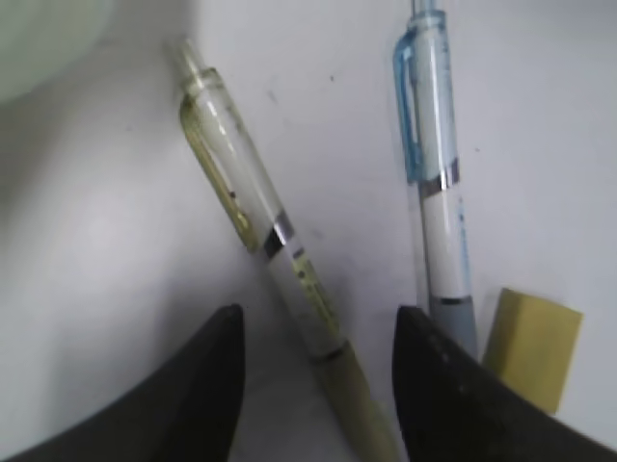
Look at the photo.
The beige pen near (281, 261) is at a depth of 0.137 metres.
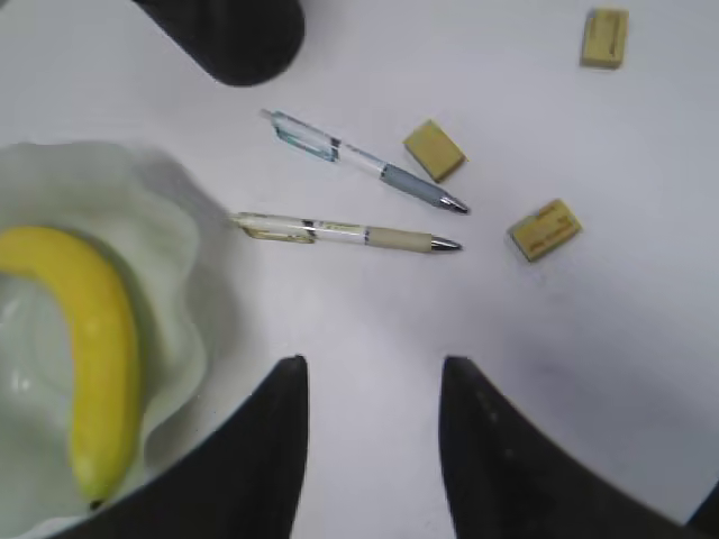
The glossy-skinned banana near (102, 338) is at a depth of 0.313 metres.
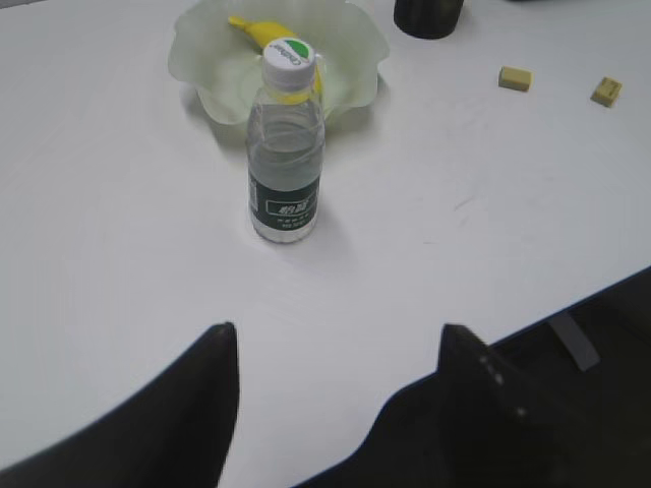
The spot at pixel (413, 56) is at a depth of 0.575 metres.
